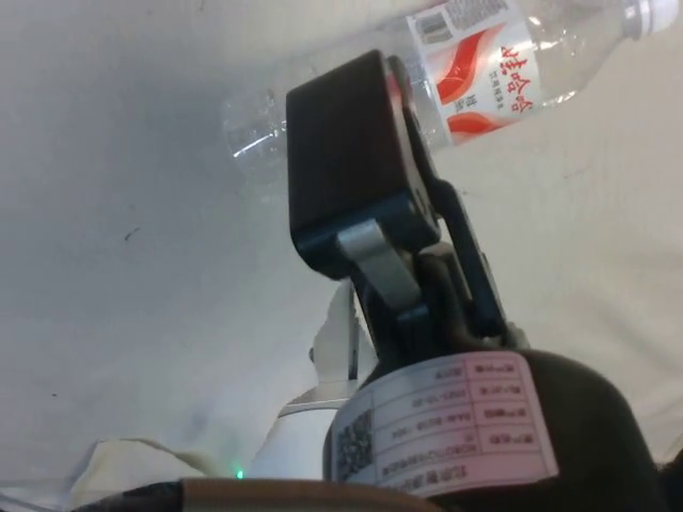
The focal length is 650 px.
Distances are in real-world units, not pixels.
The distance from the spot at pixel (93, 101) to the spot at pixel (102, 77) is 1.7cm.
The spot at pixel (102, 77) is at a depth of 34.5cm.
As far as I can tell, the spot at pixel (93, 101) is 35.5cm from the camera.
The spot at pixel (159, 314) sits 49.4cm from the camera.
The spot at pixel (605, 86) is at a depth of 39.2cm.
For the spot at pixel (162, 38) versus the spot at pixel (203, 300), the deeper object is the spot at pixel (203, 300).
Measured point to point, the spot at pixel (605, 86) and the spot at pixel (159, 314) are 34.5cm apart.
